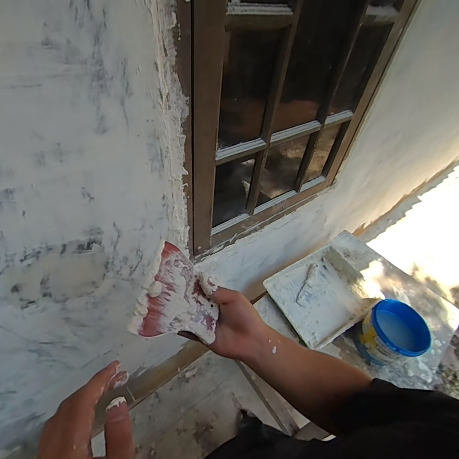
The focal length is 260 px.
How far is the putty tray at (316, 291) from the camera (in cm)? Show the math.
Edge pixels: (288, 322), (359, 272)
Physical size ≈ 32.1 cm
Size in pixels = √((359 - 288)² + (322 - 272)²) = 87 px
Distance from the camera = focal length × physical size / size in pixels = 260 × 32.1 / 87 = 95.9 cm
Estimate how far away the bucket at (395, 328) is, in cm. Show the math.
Edge pixels: (366, 361), (416, 312)
Physical size ≈ 22.8 cm
Size in pixels = √((416 - 366)² + (361 - 312)²) = 70 px
Distance from the camera = focal length × physical size / size in pixels = 260 × 22.8 / 70 = 84.7 cm
